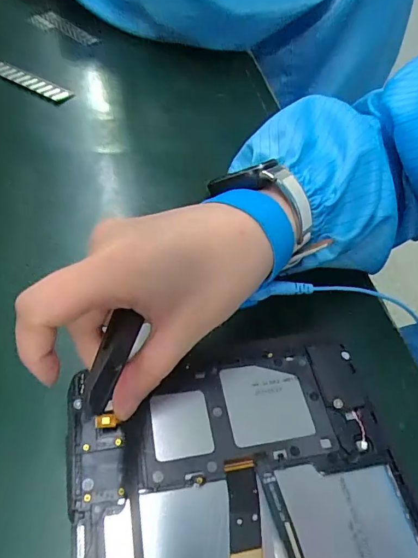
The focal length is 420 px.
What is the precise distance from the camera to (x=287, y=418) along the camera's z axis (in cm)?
21.5

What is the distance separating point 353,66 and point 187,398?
57.8 centimetres

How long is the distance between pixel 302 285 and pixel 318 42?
0.44 m

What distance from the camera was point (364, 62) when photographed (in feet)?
2.01

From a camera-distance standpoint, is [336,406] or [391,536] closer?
[391,536]

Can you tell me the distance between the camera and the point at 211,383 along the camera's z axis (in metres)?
0.22

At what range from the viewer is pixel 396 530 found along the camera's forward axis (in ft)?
0.62

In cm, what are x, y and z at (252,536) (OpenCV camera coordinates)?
(1.8, 11.0, 18.1)

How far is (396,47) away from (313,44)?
0.18m

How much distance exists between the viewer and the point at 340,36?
549mm

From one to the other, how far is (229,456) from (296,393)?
0.05m

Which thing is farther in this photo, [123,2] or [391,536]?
[123,2]

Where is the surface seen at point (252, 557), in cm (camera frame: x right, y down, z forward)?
(1.8, 11.6, 17.6)

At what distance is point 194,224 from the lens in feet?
0.62

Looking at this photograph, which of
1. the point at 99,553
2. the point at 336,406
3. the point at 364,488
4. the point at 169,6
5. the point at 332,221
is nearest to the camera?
the point at 99,553

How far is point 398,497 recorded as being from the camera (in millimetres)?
196

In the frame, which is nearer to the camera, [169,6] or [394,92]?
[394,92]

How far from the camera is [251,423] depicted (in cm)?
21.3

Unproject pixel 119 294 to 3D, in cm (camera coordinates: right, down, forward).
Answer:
(-3.5, 0.6, 16.5)

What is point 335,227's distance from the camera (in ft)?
0.80

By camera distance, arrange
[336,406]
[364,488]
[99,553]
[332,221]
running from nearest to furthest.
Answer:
1. [99,553]
2. [364,488]
3. [336,406]
4. [332,221]

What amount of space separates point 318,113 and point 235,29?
0.28m

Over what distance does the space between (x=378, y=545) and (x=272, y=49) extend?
516mm
